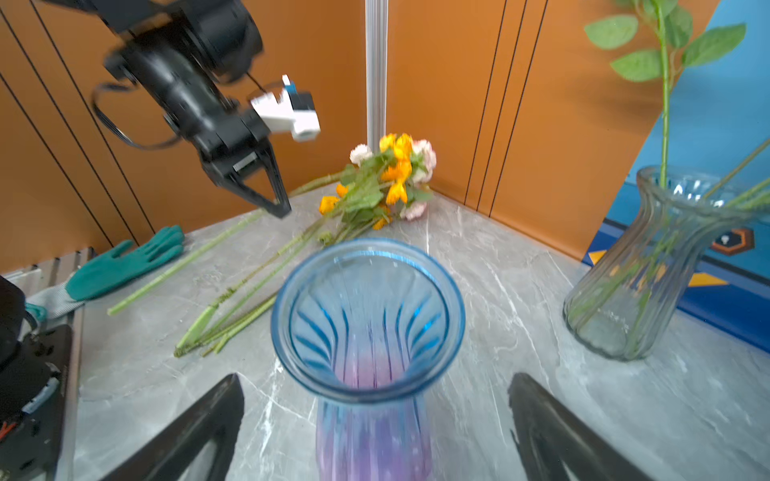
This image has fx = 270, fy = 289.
Figure out the distance from the fingertips to the vase at <341, 296>. (Unit: cm)
9.0
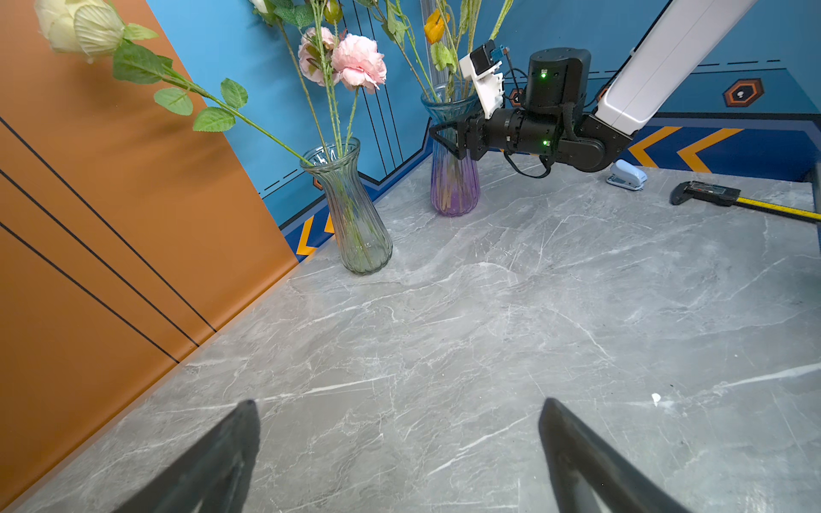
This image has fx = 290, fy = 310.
Figure out the distance from the fingertips to the vase at <363, 239>. (Unit: cm)
43.6
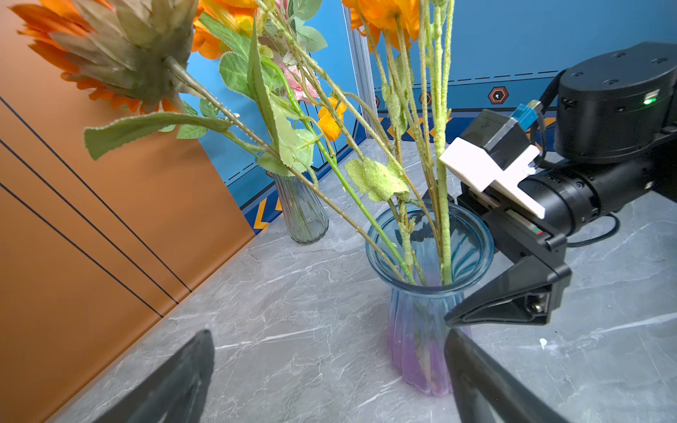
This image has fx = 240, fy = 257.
Figure out the distance from the fingertips to the orange-yellow flower at <389, 13>. (Unit: cm)
22.0
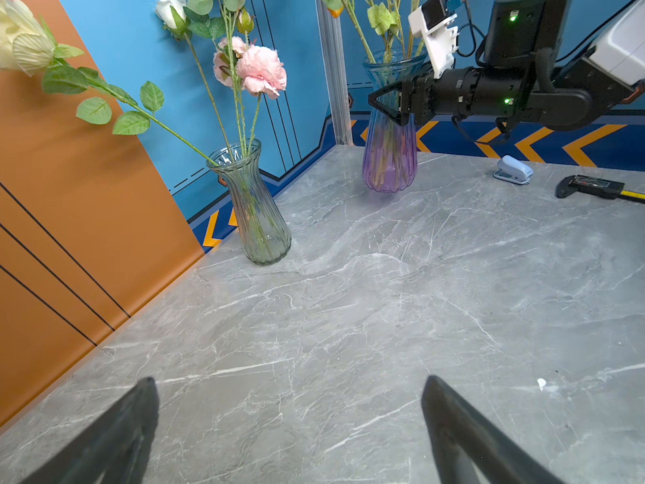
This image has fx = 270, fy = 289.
Figure out the distance from the fingertips to the vase at <264, 230>. (Unit: cm)
44.0
